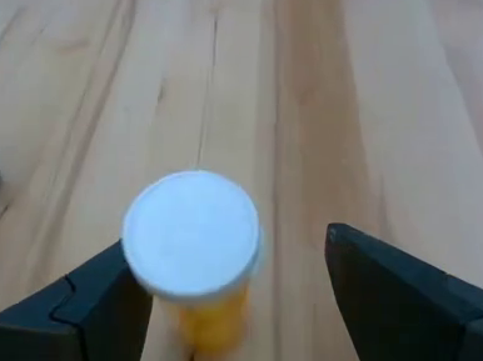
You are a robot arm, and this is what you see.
Operator: From the camera, how far is the white cap at pixel (190, 244)?
Robot: roughly 7.6 centimeters
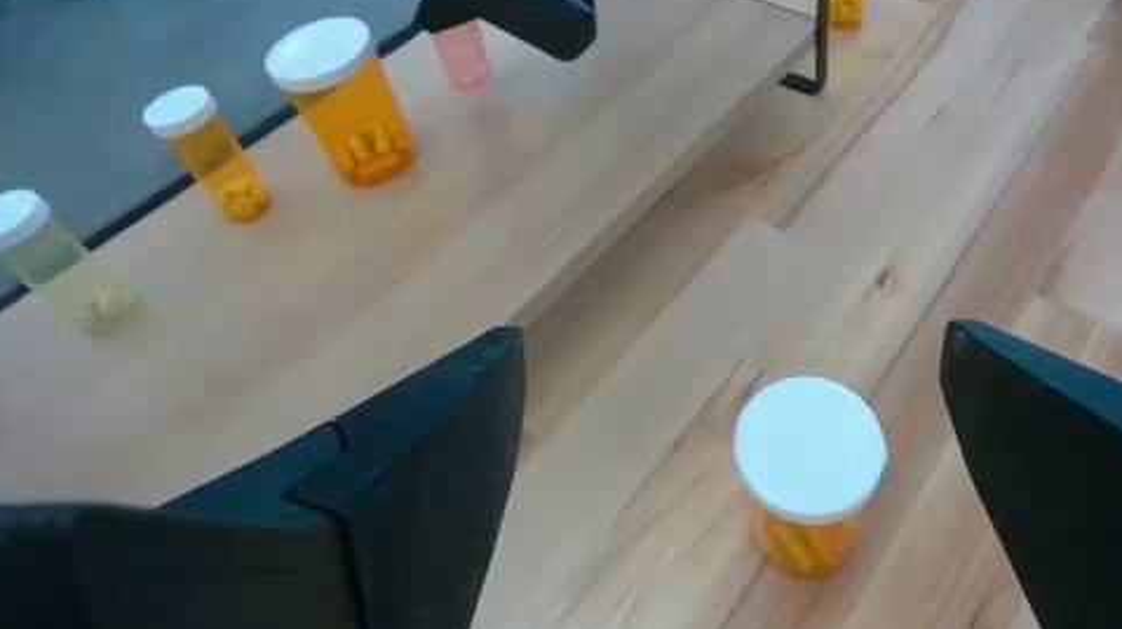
Operator: From the camera, how far is the white cap at pixel (813, 479)?
Robot: roughly 22.1 centimeters
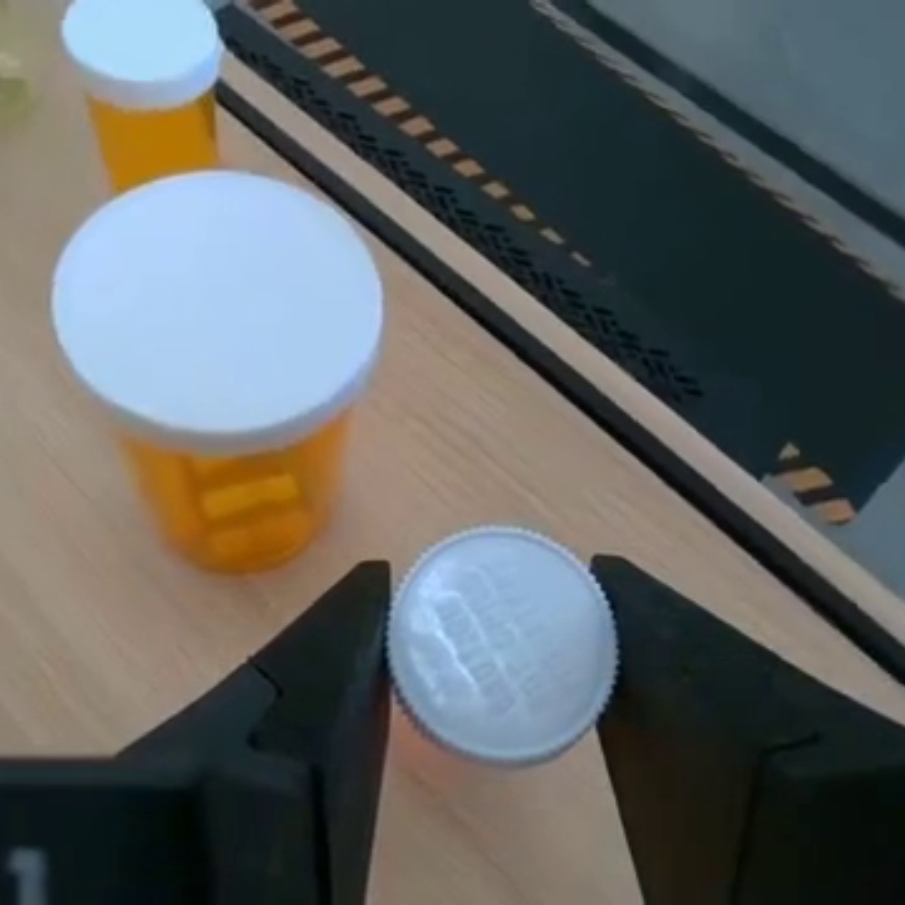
Operator: From the camera, how far is the small pink-bodied medicine bottle at pixel (501, 652)?
Robot: roughly 8.9 centimeters
